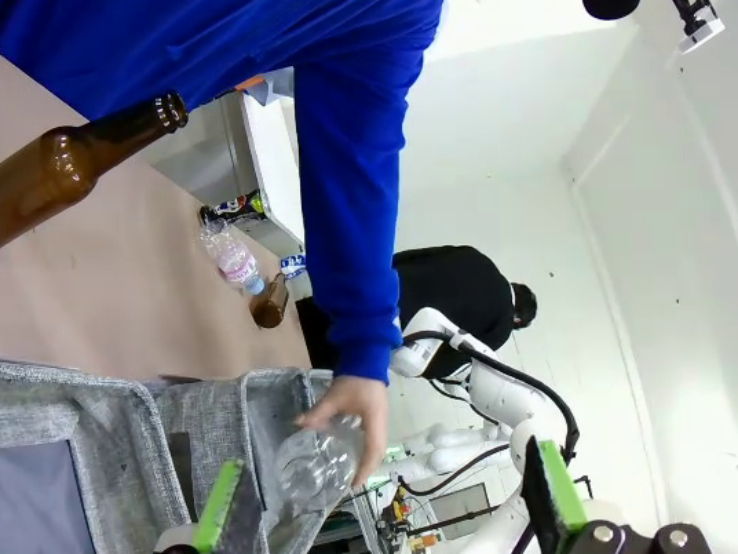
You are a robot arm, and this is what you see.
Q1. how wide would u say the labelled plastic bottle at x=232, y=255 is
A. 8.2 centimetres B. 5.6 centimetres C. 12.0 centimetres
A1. B

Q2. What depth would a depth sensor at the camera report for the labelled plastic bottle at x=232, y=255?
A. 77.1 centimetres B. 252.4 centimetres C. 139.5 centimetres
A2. A

